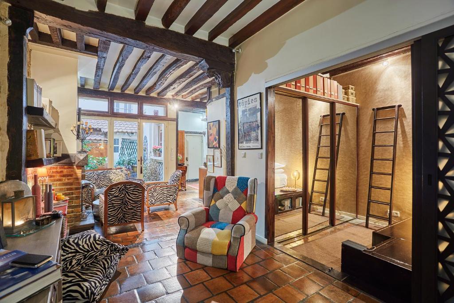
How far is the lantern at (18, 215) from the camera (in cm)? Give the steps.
Edges: (23, 195), (23, 235)
Actual span: about 28.6 cm
Span in the image = 235 - 195 = 40 px
Focal length: about 210 px
Distance = focal length * actual span / span in the image = 210 * 28.6 / 40 = 150.2 cm
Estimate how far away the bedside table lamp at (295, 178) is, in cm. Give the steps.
Edges: (296, 170), (296, 188)
Actual span: about 32.8 cm
Span in the image = 188 - 170 = 18 px
Distance = focal length * actual span / span in the image = 210 * 32.8 / 18 = 382.7 cm
